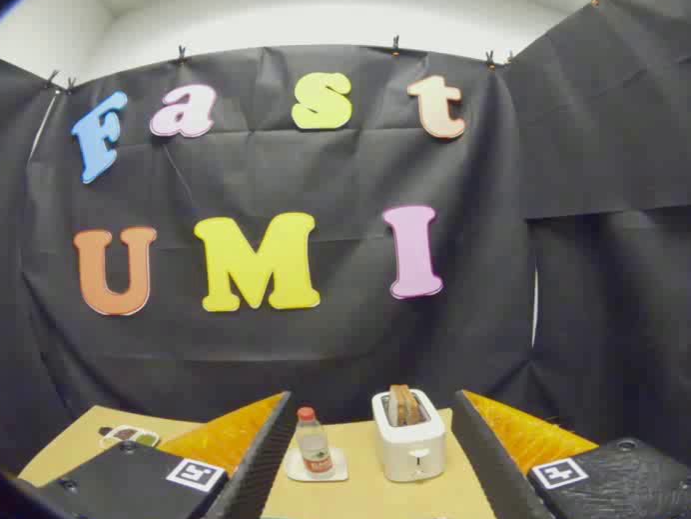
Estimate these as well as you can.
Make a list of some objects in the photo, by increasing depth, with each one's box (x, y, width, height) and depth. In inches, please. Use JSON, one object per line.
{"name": "white toaster", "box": [371, 389, 74, 93], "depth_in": 19.1}
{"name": "bottle with red cap", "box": [296, 406, 37, 68], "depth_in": 19.6}
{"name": "colorful foam letter", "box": [150, 84, 67, 54], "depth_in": 32.7}
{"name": "colorful foam letter", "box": [195, 212, 125, 100], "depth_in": 35.4}
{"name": "colorful foam letter", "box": [292, 72, 60, 58], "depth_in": 37.5}
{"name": "colorful foam letter", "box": [382, 205, 61, 94], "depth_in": 38.1}
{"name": "colorful foam letter", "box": [406, 75, 59, 64], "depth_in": 40.5}

